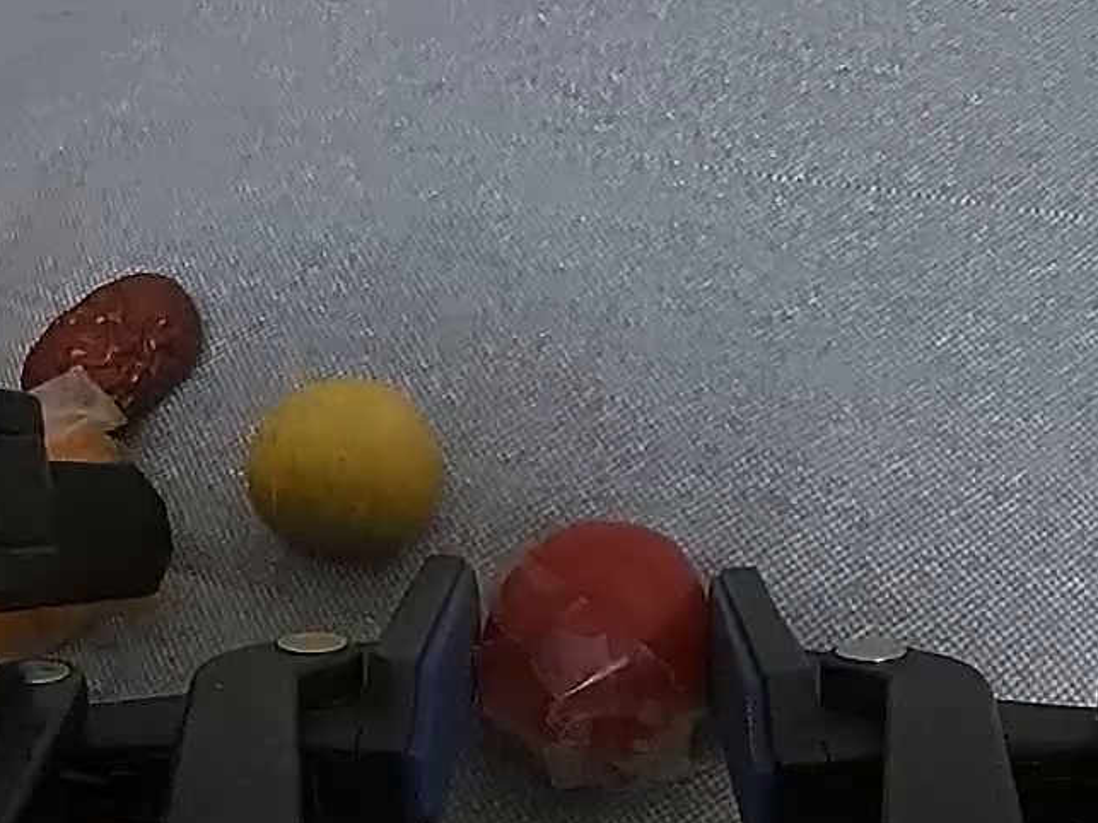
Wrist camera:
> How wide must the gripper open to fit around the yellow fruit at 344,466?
3.0 centimeters
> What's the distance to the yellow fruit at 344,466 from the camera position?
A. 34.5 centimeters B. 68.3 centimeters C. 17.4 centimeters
C
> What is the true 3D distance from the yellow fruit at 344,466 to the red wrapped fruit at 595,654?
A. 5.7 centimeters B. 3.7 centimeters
A
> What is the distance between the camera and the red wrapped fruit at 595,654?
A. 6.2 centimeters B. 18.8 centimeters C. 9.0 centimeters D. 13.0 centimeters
D
